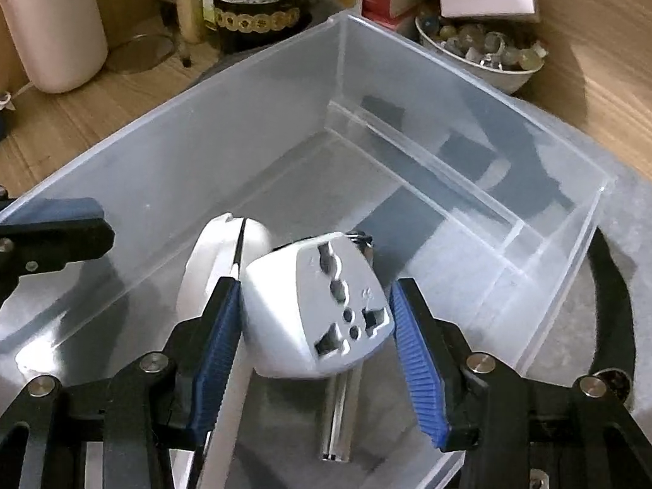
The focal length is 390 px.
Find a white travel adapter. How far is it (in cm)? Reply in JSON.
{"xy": [318, 306], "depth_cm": 9.8}
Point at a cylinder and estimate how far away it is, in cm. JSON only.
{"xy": [340, 420], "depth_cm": 13.3}
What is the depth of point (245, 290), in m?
0.109
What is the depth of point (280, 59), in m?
0.180
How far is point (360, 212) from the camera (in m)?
0.209
